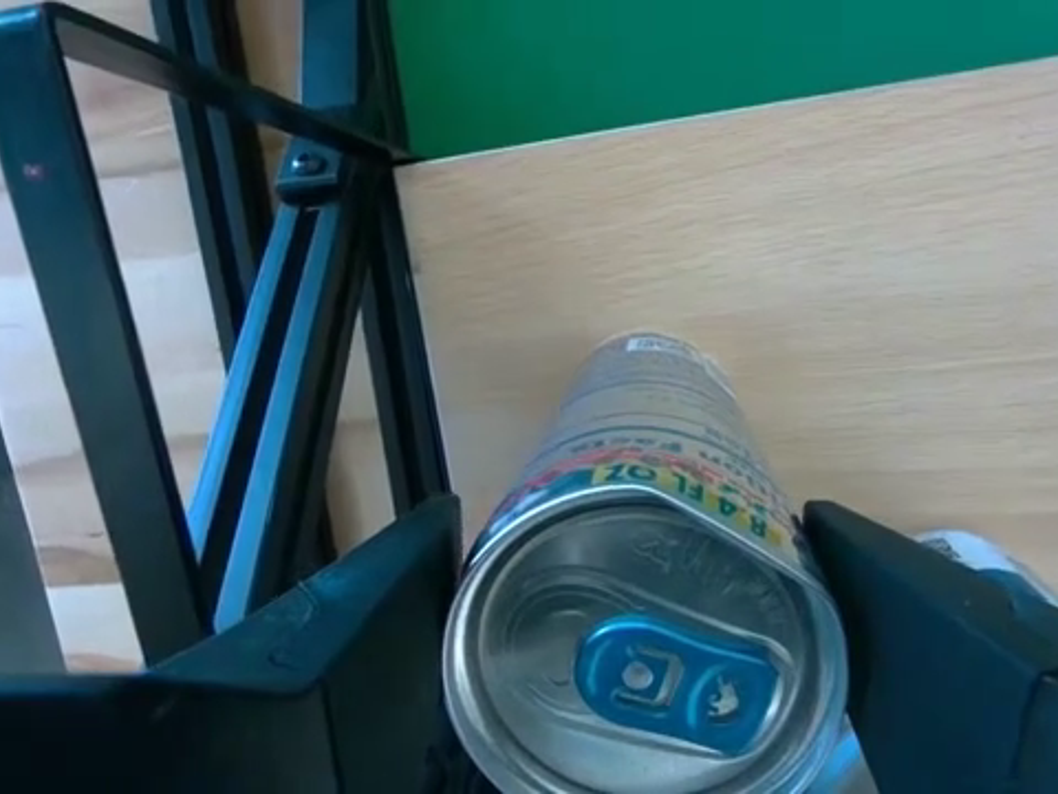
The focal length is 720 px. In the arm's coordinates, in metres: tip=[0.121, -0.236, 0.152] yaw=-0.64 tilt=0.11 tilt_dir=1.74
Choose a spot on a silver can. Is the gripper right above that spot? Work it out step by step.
Silver can: at (646, 629)
Where the gripper would land: (632, 527)
Error right in the picture ≈ 0.002 m
Error up in the picture ≈ -0.001 m
Picture right, in the arm's axes = (cos(yaw), sin(yaw)) = (cos(-0.64), sin(-0.64)) = (0.802, -0.597)
Picture up, in the arm's axes = (-sin(yaw), cos(yaw)) = (0.597, 0.802)
Move = error right × picture right + error up × picture up = 0.002 × (0.802, -0.597) + (-0.001) × (0.597, 0.802) = (0.001, -0.002) m
Goal = tip + move = (0.121, -0.236) + (0.001, -0.002) = (0.122, -0.238) m
Distance to move = √(0.001² + (-0.002)²) = 0.002 m
Lined up (within 0.02 m)? 0.002 < 0.02, so yes
